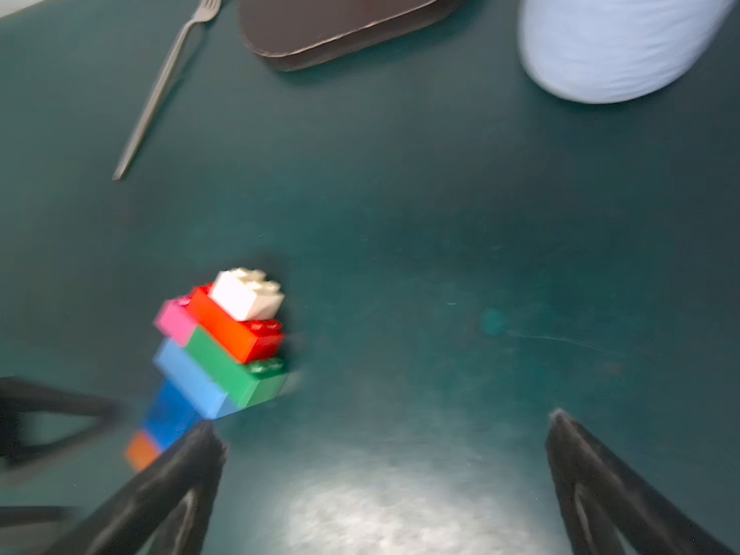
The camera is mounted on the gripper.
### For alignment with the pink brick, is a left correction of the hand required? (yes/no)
Yes

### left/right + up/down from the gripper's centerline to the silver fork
Left 17.5 centimetres, up 14.2 centimetres

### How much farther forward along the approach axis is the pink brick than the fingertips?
Around 13.6 centimetres

